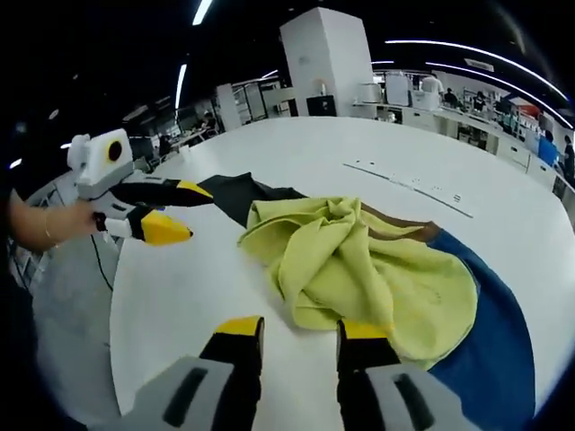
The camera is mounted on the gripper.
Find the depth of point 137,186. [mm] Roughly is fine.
Roughly 157mm.

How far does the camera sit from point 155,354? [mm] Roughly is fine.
Roughly 134mm.

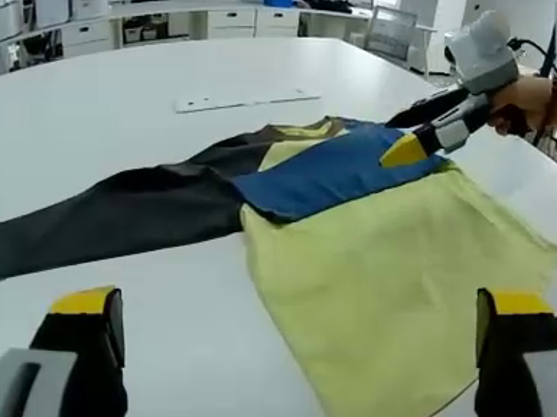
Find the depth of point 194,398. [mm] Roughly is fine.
Roughly 182mm.

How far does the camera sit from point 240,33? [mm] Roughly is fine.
Roughly 2161mm.

